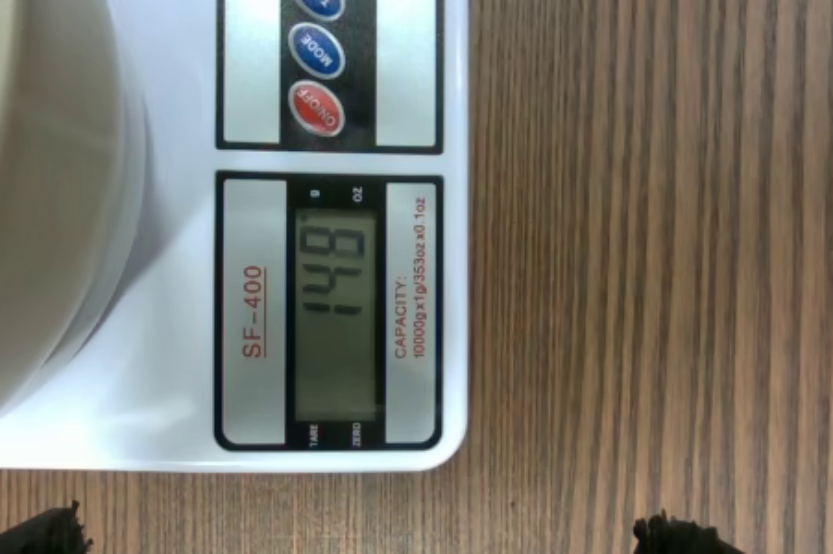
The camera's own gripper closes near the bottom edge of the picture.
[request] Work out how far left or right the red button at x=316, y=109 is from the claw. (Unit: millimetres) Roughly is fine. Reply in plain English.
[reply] Estimate: 15 mm left.
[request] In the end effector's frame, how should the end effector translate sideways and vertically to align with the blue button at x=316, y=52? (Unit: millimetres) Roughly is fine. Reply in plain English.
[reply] Aligning the claw with the blue button at x=316, y=52 in the gripper's frame takes 15 mm left and 70 mm up.
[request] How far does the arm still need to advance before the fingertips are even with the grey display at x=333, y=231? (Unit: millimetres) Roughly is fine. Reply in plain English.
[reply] Around 73 mm to go.
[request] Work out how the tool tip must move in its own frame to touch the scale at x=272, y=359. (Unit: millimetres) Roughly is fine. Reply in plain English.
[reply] Shift 25 mm left, 2 mm up and 58 mm forward.
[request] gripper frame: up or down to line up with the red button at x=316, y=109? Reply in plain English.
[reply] In the gripper frame, pointing straight at the red button at x=316, y=109 requires the gripper to move up.
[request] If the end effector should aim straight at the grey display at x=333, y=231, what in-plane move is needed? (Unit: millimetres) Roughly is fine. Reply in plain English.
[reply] 11 mm left and 30 mm up in the end effector's frame.
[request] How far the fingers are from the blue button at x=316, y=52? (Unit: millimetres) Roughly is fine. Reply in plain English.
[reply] roughly 117 mm
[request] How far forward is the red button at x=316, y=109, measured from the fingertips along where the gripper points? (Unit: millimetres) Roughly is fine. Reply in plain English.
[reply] Roughly 86 mm ahead of the tips.
